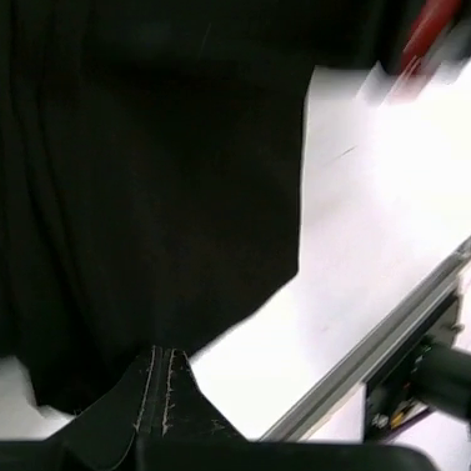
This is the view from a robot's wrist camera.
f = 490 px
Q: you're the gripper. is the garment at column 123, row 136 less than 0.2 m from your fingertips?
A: yep
